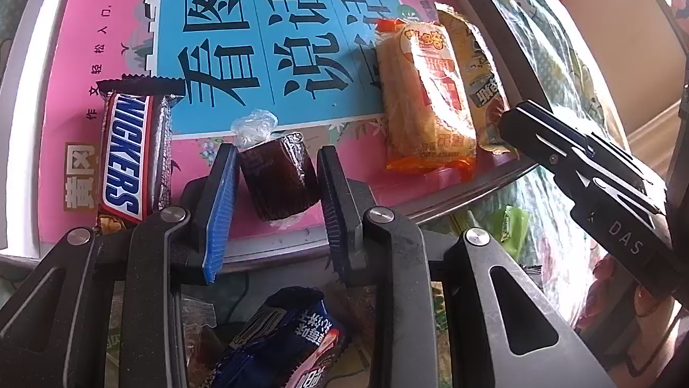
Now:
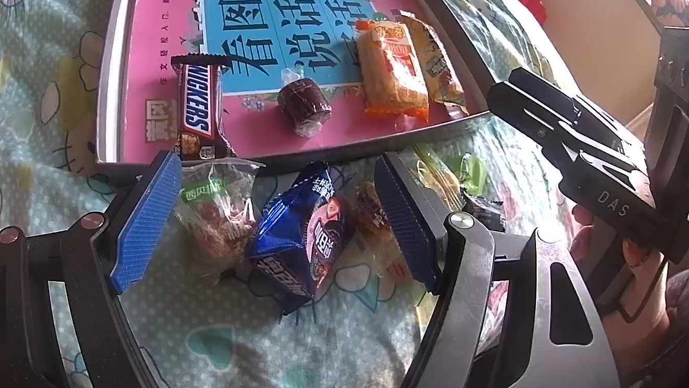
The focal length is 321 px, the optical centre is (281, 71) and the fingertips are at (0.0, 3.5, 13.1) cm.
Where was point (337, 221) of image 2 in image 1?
[332, 347]
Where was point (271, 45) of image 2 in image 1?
[252, 56]
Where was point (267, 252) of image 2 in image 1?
out of view
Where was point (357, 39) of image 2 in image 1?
[379, 46]
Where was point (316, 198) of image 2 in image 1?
[301, 348]
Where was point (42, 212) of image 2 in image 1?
out of view
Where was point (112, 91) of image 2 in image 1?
[23, 129]
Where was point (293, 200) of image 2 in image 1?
[262, 346]
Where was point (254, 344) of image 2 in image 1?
out of view
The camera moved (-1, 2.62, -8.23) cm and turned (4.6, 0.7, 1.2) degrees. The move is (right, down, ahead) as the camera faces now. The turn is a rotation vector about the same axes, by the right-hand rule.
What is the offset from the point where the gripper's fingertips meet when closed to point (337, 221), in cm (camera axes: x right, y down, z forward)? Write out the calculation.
Match in image 1: (332, 347)
Lens distortion: too large to triangulate
Depth by eye ≈ 16.0 cm
Right of the camera ≈ 3.1 cm
Down from the camera ≈ 8.2 cm
Offset = (right, down, depth) − fingertips = (3.1, 8.2, 16.0) − (0.0, 3.5, 13.1) = (3.1, 4.7, 2.9) cm
Between the fingers? no
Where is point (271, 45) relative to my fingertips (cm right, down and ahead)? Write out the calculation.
Match in image 1: (252, 56)
Lens distortion: small
Corrected for the turn = (252, 56) rotated by (-4.6, -0.7, -1.2) degrees = (248, 82)
Parallax in y = 82 − 45 = 37 px
Pixels from centre = 82 − 71 = 11 px
Depth = (focal length × move down − pixels from centre × move ahead) ÷ parallax = (321 × 2.62 − 11 × (-8.23)) ÷ 37 = (841.02 − (-90.53)) ÷ 37 = 931.55 ÷ 37 = 25.2 cm
Right of the camera = (x − centre x) × depth ÷ focal length = (271 − 281) × 25.2 ÷ 321 = -0.8 cm
Down from the camera = (y − centre y) × depth ÷ focal length = (45 − 71) × 25.2 ÷ 321 = -2.0 cm
Offset = (right, down, depth) − fingertips = (-0.8, -2.0, 25.2) − (0.0, 3.5, 13.1) = (-0.8, -5.5, 12.1) cm
Between the fingers? no
